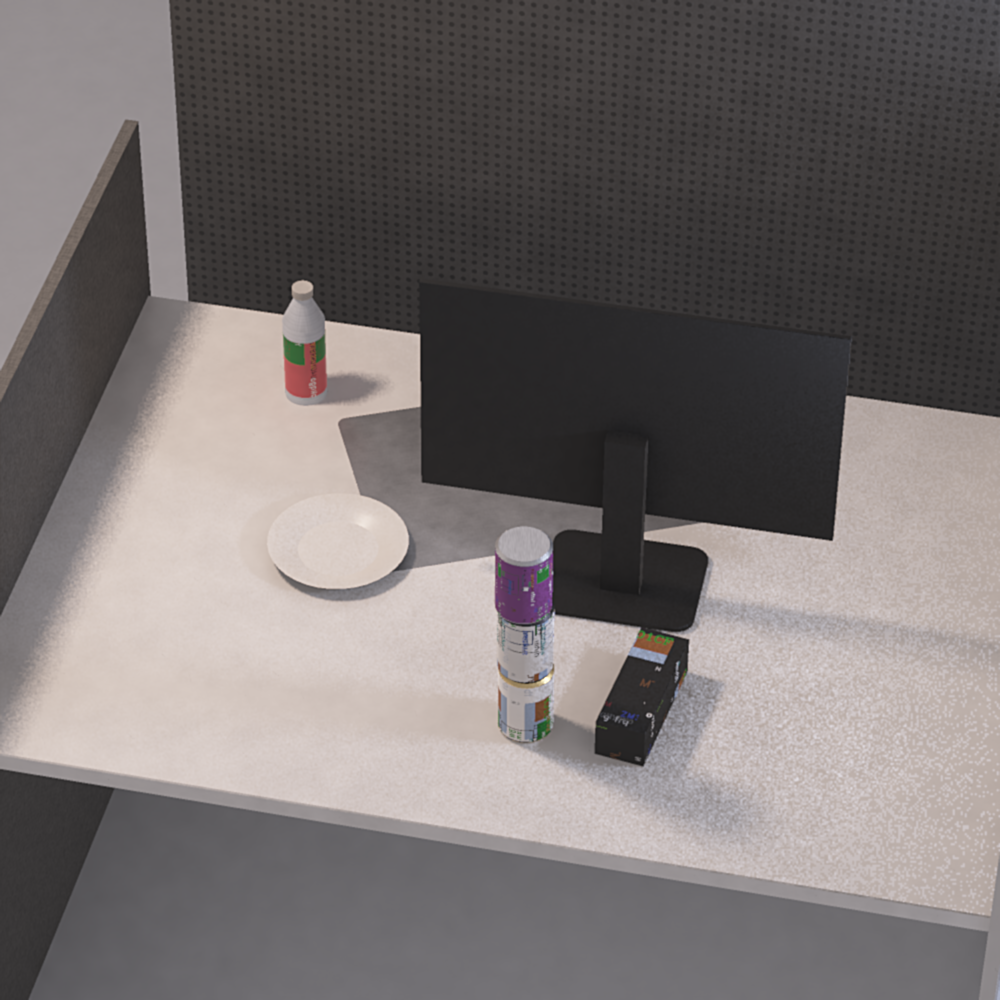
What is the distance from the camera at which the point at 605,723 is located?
485.7cm

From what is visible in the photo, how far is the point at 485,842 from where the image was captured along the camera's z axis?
4803 mm

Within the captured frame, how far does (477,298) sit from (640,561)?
1.529 feet

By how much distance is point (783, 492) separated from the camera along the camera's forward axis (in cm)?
497.3

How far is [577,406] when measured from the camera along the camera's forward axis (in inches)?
194.77

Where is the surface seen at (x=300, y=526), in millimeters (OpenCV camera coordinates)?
(-281, 37, 5218)

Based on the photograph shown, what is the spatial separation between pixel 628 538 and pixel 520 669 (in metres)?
0.32

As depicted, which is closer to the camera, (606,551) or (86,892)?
(606,551)

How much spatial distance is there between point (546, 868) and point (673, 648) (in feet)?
2.87

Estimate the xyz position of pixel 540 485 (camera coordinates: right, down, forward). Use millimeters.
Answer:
(55, -20, 5055)

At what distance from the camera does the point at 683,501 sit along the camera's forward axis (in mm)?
5020

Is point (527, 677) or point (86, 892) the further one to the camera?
point (86, 892)

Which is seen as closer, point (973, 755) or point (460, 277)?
point (973, 755)

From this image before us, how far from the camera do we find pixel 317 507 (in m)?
5.24

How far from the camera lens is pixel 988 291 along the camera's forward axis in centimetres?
558.7

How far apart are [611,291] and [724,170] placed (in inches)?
12.15

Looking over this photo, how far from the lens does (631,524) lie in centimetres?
503.1
